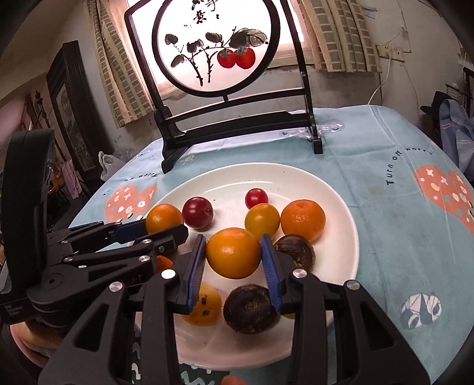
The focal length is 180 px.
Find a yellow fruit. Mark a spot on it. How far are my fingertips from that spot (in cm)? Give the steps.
Where the fingertips would meet: at (236, 243), depth ≈ 12.9 cm
Yellow fruit: at (262, 219), depth ≈ 17.5 cm
Forward = object depth - fingertip depth = 17.5 - 12.9 = 4.6 cm
Right of the fingertips ≈ 2.6 cm
Down from the fingertips ≈ -1.1 cm
Total distance = √(forward² + right² + down²) = √(4.6² + 2.6² + (-1.1)²) = 5.4 cm
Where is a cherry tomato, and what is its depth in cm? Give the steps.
Pixel: (256, 197)
Opposite edges: (244, 200), (266, 194)
Apparent size = √((266 - 244)² + (200 - 194)²) = 23 px
True size ≈ 2.8 cm
Depth = focal length × true size / apparent size = 180 × 2.8 / 23 = 21.9 cm
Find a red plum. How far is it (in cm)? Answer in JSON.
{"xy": [198, 212], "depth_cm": 21.0}
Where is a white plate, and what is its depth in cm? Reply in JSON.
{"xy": [296, 184], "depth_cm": 22.6}
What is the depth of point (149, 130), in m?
1.172
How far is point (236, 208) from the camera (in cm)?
24.1
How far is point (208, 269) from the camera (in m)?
0.179
